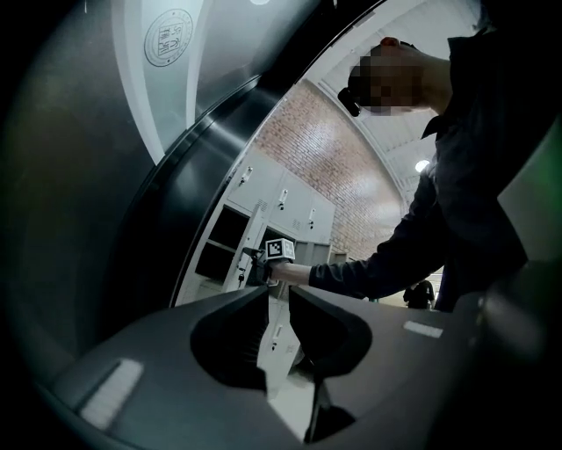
What distance separates the surface at (388, 214) from the camera? -> 3.71 m
Give the depth of the surface at (293, 145) relative to the camera. -> 1.75 m
The surface at (365, 180) vs the surface at (363, 127): is the first one nearer the camera? -> yes
Judge whether the surface at (320, 199) lies more than 3 m away from the camera. -> no
Which of these two is further from the camera: the surface at (377, 185), the surface at (371, 213)? -> the surface at (377, 185)
how far between the surface at (371, 213) and the surface at (320, 199) -> 2.48 m
dist the surface at (377, 185) to the surface at (388, 214)? -> 1.10 m
